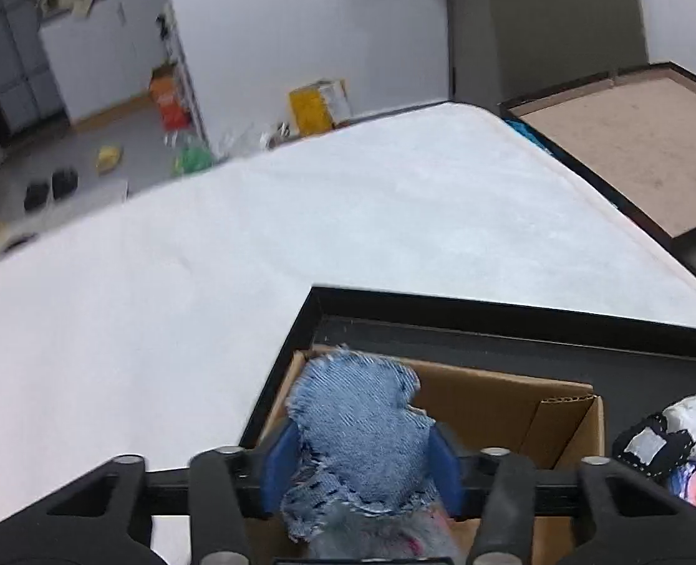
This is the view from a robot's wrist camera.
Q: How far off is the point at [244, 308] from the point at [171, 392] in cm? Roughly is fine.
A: 10
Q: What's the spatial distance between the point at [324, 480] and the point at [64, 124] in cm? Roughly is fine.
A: 305
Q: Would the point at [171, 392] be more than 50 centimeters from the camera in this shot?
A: no
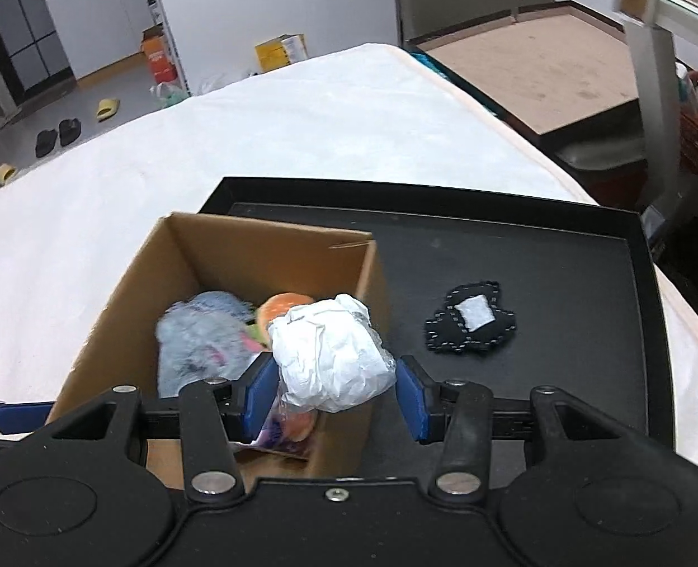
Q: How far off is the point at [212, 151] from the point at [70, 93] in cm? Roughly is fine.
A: 243
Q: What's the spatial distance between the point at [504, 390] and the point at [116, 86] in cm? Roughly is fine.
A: 244
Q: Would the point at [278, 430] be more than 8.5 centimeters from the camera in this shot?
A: yes
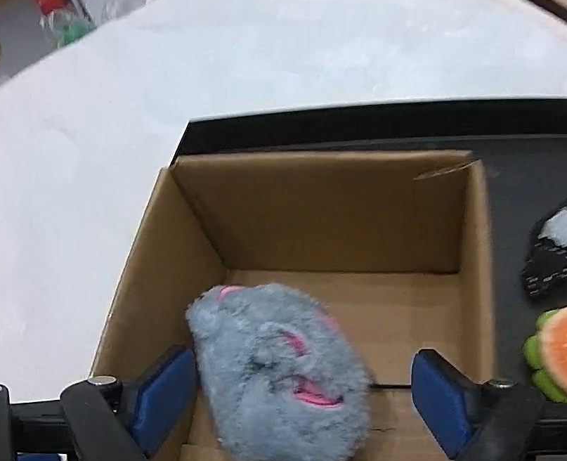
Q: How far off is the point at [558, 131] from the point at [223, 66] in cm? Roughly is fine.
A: 30
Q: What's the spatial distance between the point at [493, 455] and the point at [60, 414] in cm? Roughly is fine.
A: 8
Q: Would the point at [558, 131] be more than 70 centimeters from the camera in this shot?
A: no
